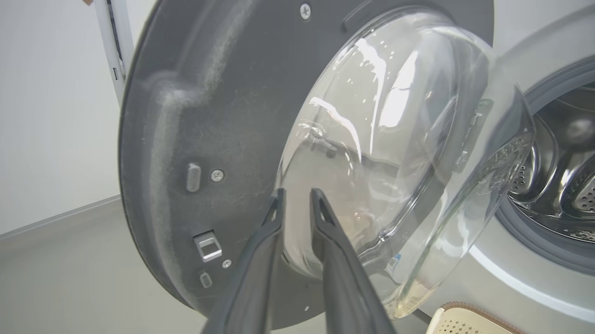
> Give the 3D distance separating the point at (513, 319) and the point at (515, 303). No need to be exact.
Best guess: 0.04 m.
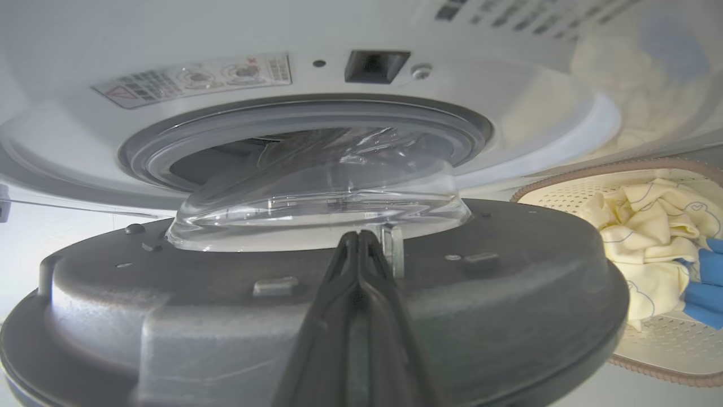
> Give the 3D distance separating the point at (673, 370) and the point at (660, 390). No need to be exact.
Best guess: 0.17 m.
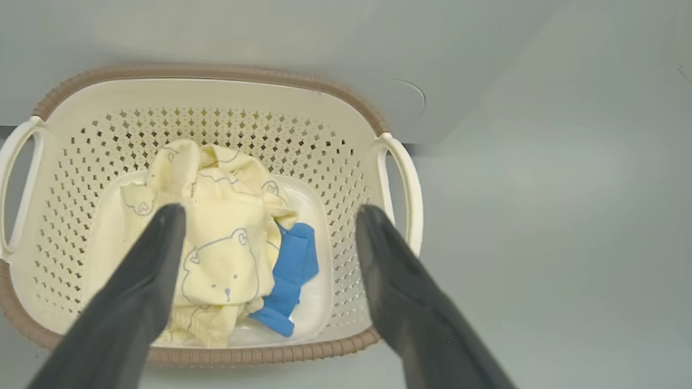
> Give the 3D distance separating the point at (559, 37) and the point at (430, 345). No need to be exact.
Best guess: 0.75 m.
